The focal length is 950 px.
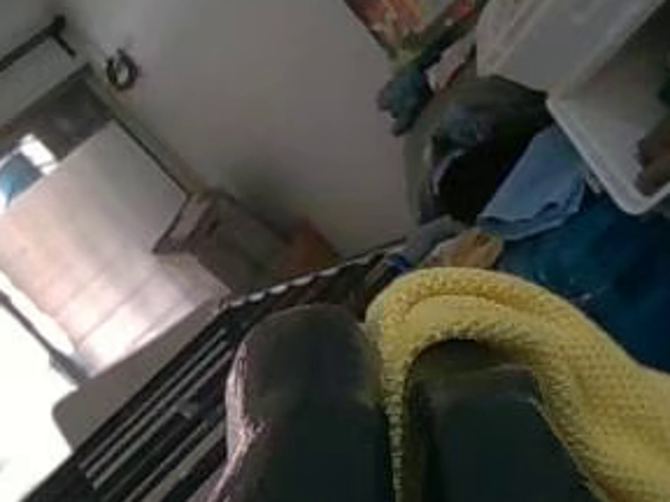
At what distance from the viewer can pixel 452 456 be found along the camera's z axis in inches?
2.80

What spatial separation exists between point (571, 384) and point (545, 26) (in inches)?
43.16

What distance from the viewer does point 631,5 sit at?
1077mm

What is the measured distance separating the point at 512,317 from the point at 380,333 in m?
0.01

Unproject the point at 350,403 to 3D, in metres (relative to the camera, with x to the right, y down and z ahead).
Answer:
(0.001, 0.012, 0.077)

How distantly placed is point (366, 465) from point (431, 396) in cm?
1.1

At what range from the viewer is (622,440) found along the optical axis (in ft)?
0.30

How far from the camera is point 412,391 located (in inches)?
3.29

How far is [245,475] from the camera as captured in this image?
71 mm

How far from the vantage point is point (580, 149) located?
1.15 m

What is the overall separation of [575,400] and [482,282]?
0.049 ft

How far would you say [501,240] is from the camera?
127.7 centimetres

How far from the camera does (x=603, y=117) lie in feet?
3.83

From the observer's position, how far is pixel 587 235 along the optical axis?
3.710 ft

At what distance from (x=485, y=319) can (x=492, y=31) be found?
143.2 centimetres

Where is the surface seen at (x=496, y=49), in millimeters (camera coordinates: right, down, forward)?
(199, -248, 1186)

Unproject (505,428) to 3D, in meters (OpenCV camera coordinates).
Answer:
(0.013, 0.014, 0.072)
